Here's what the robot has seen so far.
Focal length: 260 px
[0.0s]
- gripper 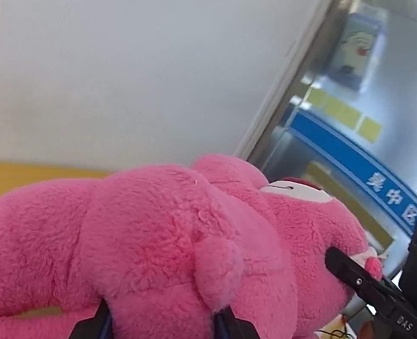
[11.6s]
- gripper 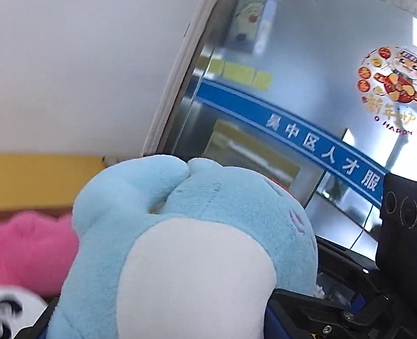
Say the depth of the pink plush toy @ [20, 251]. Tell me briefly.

Close to 27.6 centimetres.

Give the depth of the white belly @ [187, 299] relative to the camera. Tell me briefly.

That's 7.8 centimetres.

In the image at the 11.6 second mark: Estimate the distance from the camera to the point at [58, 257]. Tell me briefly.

Close to 30.2 centimetres.

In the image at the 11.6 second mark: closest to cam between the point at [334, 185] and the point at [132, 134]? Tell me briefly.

The point at [334, 185], by the look of it.

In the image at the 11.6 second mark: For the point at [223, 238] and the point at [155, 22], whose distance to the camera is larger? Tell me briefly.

The farther one is the point at [155, 22].

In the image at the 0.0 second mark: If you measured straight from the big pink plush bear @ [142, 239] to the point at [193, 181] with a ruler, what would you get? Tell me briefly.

Estimated: 4.0 centimetres.

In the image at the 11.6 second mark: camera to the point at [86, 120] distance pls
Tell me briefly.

89.5 centimetres.

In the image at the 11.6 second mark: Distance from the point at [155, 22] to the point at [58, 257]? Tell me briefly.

My estimate is 92.1 centimetres.

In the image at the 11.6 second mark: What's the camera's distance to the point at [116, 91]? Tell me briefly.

Roughly 93.6 centimetres.

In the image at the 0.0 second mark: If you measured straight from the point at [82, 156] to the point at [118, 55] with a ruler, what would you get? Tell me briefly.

approx 29.9 centimetres

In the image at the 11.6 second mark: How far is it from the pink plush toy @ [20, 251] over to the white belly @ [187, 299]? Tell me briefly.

Around 31.8 centimetres.

